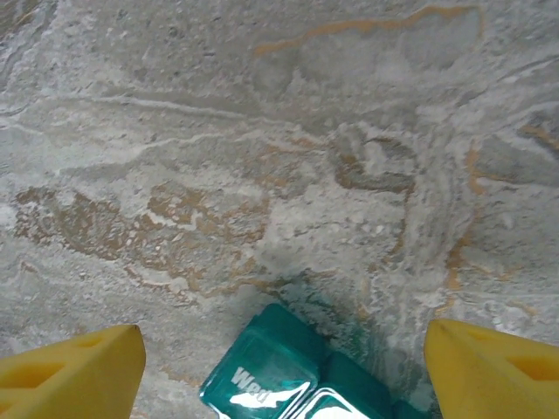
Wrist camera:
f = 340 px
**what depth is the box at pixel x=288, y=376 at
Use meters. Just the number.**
0.11

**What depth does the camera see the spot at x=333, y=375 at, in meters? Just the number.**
0.11

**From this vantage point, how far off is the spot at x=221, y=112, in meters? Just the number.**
0.12

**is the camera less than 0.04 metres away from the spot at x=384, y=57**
No.

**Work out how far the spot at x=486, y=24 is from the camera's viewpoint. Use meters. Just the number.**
0.10

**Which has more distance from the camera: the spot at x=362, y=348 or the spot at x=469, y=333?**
spot at x=362, y=348

